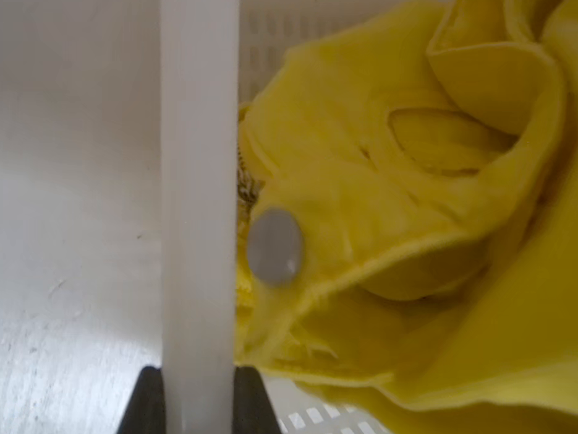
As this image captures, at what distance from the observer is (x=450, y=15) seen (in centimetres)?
13.9

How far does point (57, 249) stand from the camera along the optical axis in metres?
0.163

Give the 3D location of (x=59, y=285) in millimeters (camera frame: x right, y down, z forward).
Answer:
(-98, 28, 166)

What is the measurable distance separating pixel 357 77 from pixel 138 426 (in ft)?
0.366

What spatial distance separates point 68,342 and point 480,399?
0.151 m

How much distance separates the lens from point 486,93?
0.442ft

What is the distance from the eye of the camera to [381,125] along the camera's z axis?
5.18 inches

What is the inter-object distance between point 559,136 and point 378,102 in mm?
44

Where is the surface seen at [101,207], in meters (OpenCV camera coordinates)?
(-0.082, -0.004, 0.170)

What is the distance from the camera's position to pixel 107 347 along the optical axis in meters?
0.184

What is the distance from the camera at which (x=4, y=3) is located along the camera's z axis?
0.133 meters

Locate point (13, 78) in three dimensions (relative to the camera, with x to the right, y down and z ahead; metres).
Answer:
(-0.108, -0.050, 0.140)

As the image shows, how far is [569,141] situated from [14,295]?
0.626 feet

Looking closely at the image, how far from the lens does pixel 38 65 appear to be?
144 millimetres

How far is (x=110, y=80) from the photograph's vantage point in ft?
0.528

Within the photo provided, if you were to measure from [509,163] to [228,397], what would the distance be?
0.090 metres

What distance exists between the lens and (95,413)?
0.612 ft

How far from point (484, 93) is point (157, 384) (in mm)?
119
